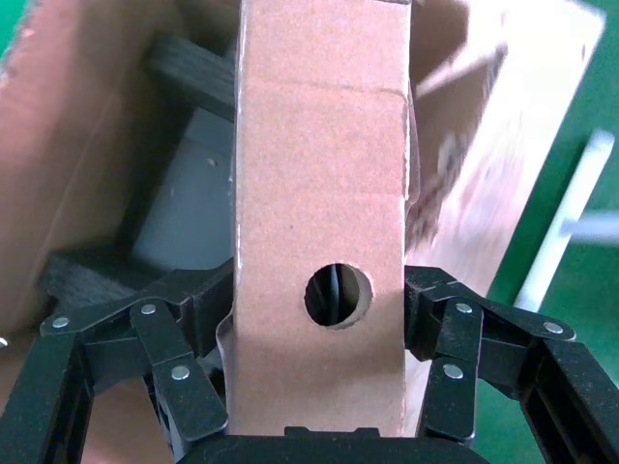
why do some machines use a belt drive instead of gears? Belts run quieter, need no lubrication and can link shafts that are far apart.
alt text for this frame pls Black gripper holding a brown cardboard box over an open carton.
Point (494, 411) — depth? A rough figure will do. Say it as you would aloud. Fifty-five centimetres
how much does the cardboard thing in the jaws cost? Can't tell from the photo.
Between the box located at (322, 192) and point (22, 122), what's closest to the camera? The box located at (322, 192)
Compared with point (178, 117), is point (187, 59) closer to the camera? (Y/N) Y
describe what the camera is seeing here A black two-jawed gripper is holding a brown cardboard piece with a round hole in it, above an open cardboard box with dark padding inside, and a green surface shows at the right.
